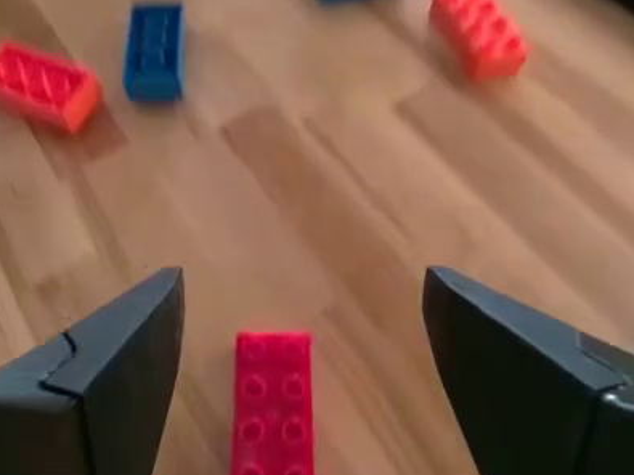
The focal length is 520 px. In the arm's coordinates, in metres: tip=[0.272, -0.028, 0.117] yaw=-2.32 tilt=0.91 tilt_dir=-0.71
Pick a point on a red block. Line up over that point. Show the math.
Red block: pixel (275, 400)
Spot straight below the gripper: (302, 390)
Gap right in the image ≈ -0.011 m
Gap up in the image ≈ -0.003 m
Image right, in the arm's axes = (cos(yaw), sin(yaw)) = (cos(-2.32), sin(-2.32)) = (-0.681, -0.732)
Image up, in the arm's axes = (-sin(yaw), cos(yaw)) = (0.732, -0.681)
Move = gap right × image right + gap up × image up = -0.011 × (-0.681, -0.732) + (-0.003) × (0.732, -0.681) = (0.005, 0.010) m
Goal = tip + move = (0.272, -0.028) + (0.005, 0.010) = (0.277, -0.018) m
Distance to move = √(0.005² + 0.010²) = 0.011 m
Lined up already (within 0.02 m)? 0.011 < 0.02, so yes
